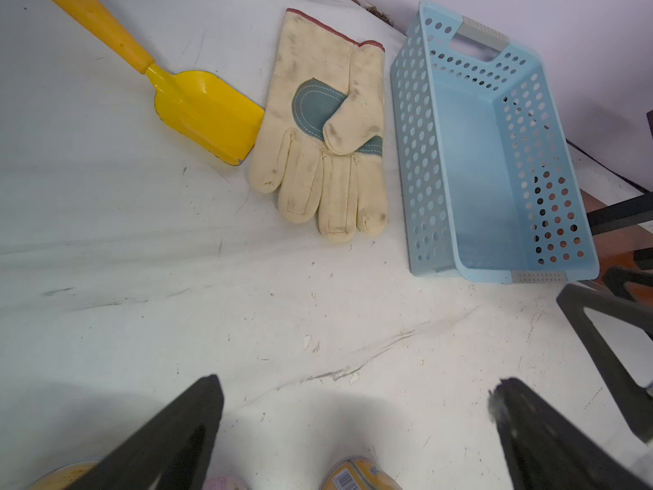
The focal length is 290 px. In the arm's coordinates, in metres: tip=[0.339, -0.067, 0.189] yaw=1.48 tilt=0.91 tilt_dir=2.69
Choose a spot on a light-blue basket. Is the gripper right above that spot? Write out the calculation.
Light-blue basket: pixel (497, 224)
Spot straight below the gripper: (278, 366)
Error right in the image: about 0.280 m
Error up in the image: about 0.164 m
Image right, in the arm's axes = (cos(yaw), sin(yaw)) = (cos(1.48), sin(1.48)) = (0.091, 0.996)
Image up, in the arm's axes = (-sin(yaw), cos(yaw)) = (-0.996, 0.091)
Move = error right * image right + error up * image up = 0.280 * (0.091, 0.996) + 0.164 * (-0.996, 0.091) = (-0.138, 0.294) m
Target = tip + move = (0.339, -0.067) + (-0.138, 0.294) = (0.201, 0.227) m
Distance to move = sqrt((-0.138)^2 + 0.294^2) = 0.325 m
Lined up (within 0.02 m)? 0.325 >= 0.02, so no
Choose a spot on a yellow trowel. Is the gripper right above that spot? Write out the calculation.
Yellow trowel: pixel (198, 104)
Spot straight below the gripper: (278, 366)
Error right in the image: about -0.095 m
Error up in the image: about 0.208 m
Image right, in the arm's axes = (cos(yaw), sin(yaw)) = (cos(1.48), sin(1.48)) = (0.091, 0.996)
Image up, in the arm's axes = (-sin(yaw), cos(yaw)) = (-0.996, 0.091)
Move = error right * image right + error up * image up = -0.095 * (0.091, 0.996) + 0.208 * (-0.996, 0.091) = (-0.216, -0.076) m
Target = tip + move = (0.339, -0.067) + (-0.216, -0.076) = (0.123, -0.143) m
Distance to move = sqrt((-0.216)^2 + (-0.076)^2) = 0.229 m
Lined up (within 0.02 m)? 0.229 >= 0.02, so no
